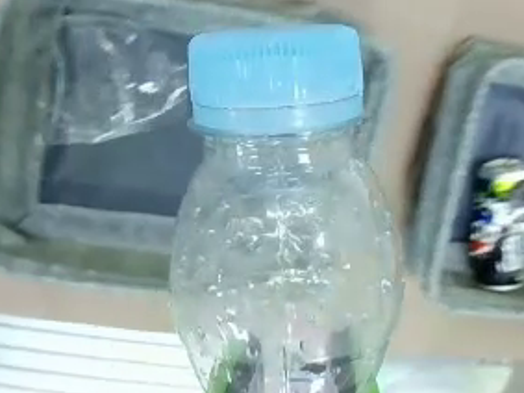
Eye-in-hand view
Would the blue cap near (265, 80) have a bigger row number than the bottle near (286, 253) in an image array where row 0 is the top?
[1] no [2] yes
[1]
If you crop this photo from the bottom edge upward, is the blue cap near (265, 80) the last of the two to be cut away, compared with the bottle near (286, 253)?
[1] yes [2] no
[1]
